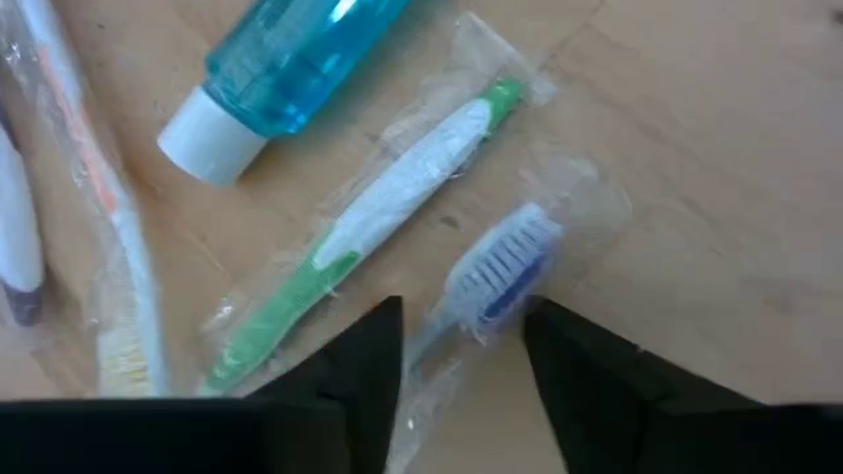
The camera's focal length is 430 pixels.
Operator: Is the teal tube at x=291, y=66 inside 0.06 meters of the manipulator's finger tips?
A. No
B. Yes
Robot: A
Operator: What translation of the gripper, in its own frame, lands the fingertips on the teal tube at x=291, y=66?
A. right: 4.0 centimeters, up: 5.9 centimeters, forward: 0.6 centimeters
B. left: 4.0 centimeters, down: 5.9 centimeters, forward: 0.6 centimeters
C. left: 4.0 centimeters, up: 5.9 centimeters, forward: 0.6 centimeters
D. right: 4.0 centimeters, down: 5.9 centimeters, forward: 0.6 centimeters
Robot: C
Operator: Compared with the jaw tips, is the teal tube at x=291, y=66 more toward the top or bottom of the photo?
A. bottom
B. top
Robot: B
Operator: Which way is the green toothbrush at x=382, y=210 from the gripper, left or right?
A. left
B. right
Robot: A
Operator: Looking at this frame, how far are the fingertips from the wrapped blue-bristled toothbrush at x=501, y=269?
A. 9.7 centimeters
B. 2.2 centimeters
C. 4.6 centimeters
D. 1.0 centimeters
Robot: B
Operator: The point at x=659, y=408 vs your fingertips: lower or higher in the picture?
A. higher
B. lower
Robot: B
